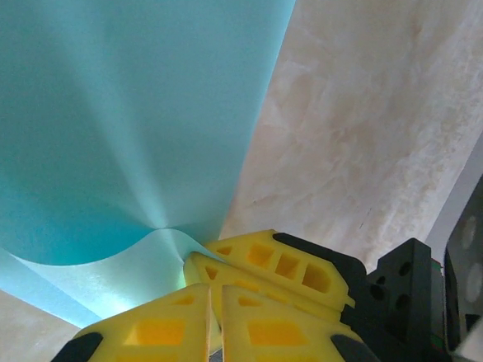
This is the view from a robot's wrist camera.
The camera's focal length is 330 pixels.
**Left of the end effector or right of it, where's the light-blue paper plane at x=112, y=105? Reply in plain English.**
With respect to the fingers, the light-blue paper plane at x=112, y=105 is located on the left.

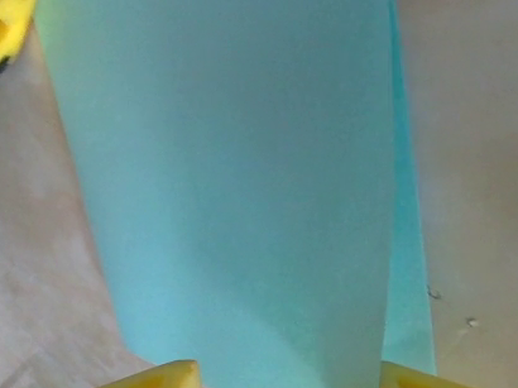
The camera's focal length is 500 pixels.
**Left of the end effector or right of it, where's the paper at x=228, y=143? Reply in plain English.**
With respect to the fingers, the paper at x=228, y=143 is located on the left.

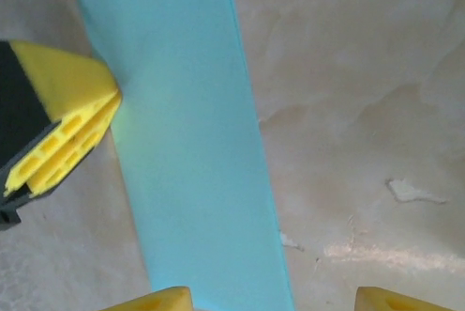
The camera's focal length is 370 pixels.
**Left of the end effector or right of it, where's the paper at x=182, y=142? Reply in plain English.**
With respect to the fingers, the paper at x=182, y=142 is located on the left.

